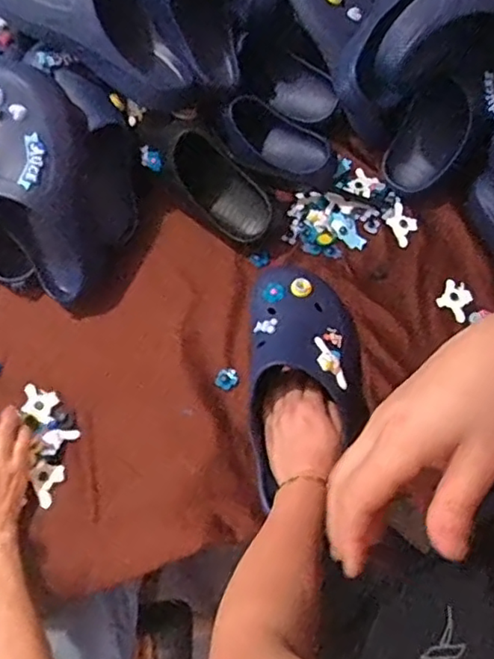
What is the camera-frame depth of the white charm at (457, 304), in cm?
76.0
